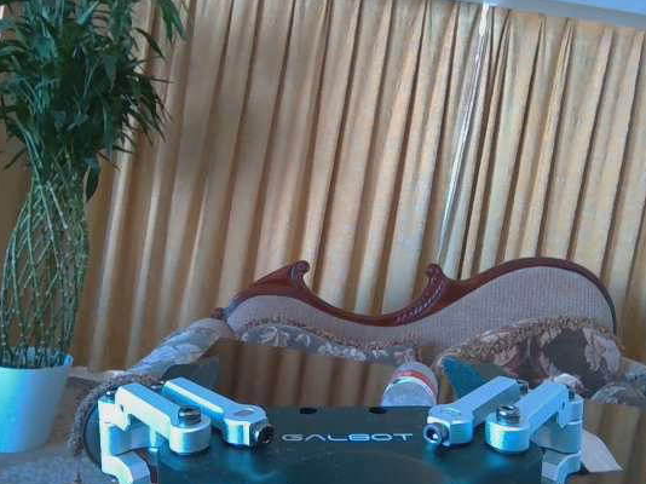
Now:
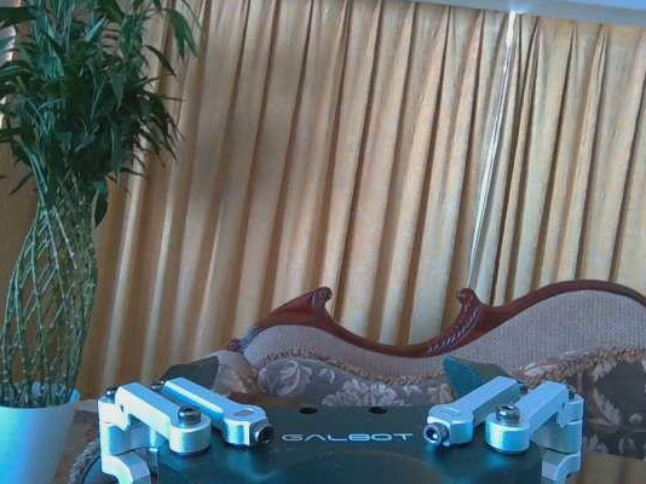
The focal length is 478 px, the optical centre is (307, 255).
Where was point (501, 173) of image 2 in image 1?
[470, 158]
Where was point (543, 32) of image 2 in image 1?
[514, 24]
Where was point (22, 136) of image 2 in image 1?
[17, 113]
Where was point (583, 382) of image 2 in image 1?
[531, 347]
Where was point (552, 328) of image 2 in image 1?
[508, 300]
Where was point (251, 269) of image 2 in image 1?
[234, 244]
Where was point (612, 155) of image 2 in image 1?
[573, 143]
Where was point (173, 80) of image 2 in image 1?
[161, 62]
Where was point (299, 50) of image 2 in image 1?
[282, 34]
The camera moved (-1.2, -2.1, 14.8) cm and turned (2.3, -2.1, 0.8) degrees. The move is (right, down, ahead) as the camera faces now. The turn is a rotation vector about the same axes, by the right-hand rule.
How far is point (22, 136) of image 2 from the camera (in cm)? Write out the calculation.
Match in image 1: (17, 113)
Lens distortion: small
With the camera's turn undone = (17, 113) rotated by (-2.3, 2.1, -0.8) degrees = (42, 140)
Shift in x = 42 - 22 = 20 px
Pixels from centre = 42 - 307 = -265 px
Depth = (focal length * move right - pixels from centre * move ahead) / shift = (478 * (-1.2) - (-265) * 14.8) / 20 = (-573.6 - (-3922)) / 20 = 3348.4 / 20 = 167.4 cm
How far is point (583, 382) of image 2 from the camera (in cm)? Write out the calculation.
Match in image 1: (531, 347)
Lens distortion: small
With the camera's turn undone = (531, 347) rotated by (-2.3, 2.1, -0.8) degrees = (556, 366)
Shift in x = 556 - 583 = -27 px
Pixels from centre = 556 - 307 = 249 px
Depth = (focal length * move right - pixels from centre * move ahead) / shift = (478 * (-1.2) - 249 * 14.8) / (-27) = (-573.6 - 3685.2) / (-27) = -4258.8 / (-27) = 157.7 cm
